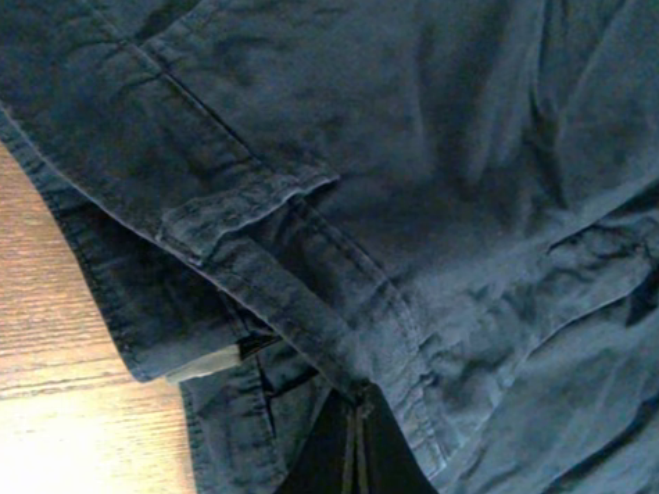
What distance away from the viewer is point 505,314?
0.210 metres

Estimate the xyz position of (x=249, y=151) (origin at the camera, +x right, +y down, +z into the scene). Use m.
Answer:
(-0.032, -0.038, 0.184)

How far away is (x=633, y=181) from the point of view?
212 millimetres

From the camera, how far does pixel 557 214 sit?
0.202 meters

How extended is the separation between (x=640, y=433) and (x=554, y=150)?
164 millimetres

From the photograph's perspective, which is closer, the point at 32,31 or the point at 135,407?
the point at 32,31

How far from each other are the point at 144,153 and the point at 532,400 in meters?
0.214

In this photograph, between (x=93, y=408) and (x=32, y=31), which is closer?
(x=32, y=31)

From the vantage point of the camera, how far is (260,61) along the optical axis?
7.35 inches

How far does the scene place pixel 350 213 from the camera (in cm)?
18.9

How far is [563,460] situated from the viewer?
232mm

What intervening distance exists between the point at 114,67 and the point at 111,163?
0.128 feet

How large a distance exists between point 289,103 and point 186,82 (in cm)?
4.1

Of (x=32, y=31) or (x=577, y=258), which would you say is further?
(x=577, y=258)

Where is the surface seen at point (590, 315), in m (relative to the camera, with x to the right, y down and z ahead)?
(0.135, 0.035, 0.222)

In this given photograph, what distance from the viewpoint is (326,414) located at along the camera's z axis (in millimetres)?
78

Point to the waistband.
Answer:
(262, 268)

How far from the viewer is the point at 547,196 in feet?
0.666
